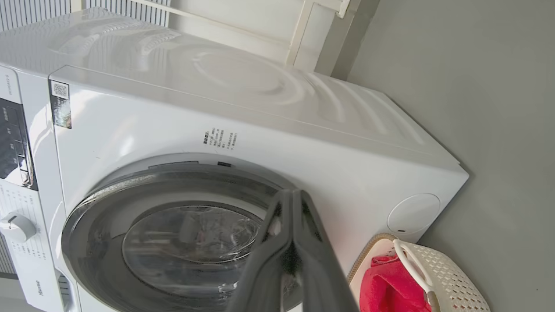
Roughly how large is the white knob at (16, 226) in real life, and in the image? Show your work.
True span ≈ 5.1 cm
Edge pixels: (7, 215), (27, 239)
Span in the image = √((27 - 7)² + (239 - 215)²) = 31 px
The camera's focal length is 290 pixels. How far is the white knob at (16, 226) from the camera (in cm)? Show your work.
Distance = focal length · true span / span in the image = 290 · 5.1 / 31 = 47.7 cm
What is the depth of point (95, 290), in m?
0.526
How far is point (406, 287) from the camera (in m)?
0.510
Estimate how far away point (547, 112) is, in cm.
43.5
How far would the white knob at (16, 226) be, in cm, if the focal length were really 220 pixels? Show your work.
Distance = focal length · true span / span in the image = 220 · 5.1 / 31 = 36.2 cm
